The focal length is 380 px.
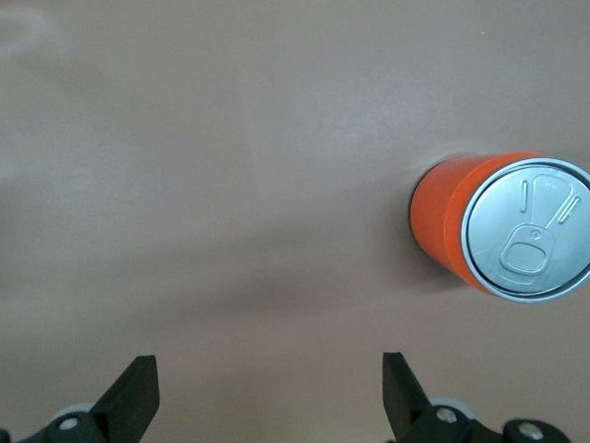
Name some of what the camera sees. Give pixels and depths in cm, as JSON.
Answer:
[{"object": "orange can", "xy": [511, 228], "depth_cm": 42.6}]

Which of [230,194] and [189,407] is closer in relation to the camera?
[230,194]

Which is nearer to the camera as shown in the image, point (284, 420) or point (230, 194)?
point (230, 194)

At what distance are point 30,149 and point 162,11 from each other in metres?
0.33

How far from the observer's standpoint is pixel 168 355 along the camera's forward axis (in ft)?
2.27

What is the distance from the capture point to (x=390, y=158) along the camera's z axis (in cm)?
62.0

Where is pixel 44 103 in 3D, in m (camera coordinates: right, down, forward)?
(-0.420, -0.199, 0.637)

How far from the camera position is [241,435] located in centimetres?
71.0

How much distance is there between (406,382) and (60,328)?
751 mm

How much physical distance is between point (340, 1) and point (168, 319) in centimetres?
60.4

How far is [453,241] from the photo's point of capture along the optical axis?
44.9cm

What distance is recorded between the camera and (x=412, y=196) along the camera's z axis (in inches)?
24.67

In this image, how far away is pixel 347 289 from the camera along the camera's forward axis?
2.156ft

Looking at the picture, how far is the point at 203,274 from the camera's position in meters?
0.67

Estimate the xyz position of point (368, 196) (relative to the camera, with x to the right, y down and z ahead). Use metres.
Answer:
(0.121, -0.042, 0.632)

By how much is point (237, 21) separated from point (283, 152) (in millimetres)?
219

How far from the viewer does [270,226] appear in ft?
2.13

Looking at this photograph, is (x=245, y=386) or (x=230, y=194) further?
(x=245, y=386)
